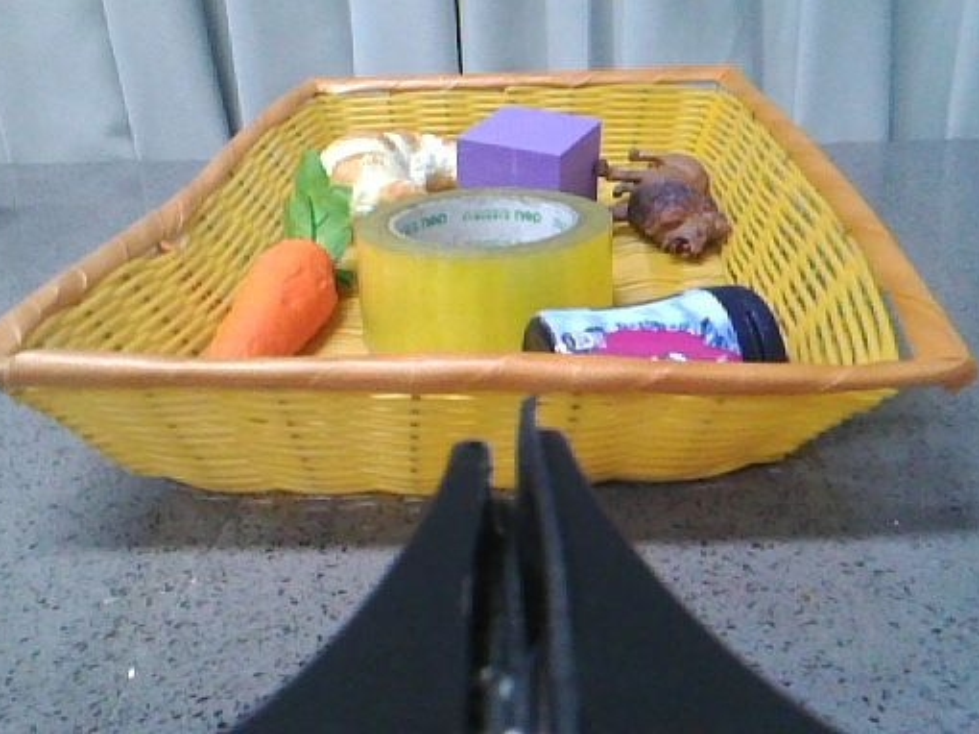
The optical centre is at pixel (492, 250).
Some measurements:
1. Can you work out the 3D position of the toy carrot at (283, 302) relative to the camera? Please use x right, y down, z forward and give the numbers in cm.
(-8.6, 2.1, 38.7)
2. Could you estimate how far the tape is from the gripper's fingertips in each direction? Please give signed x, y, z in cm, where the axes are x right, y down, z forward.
(-1.6, -2.7, 24.0)
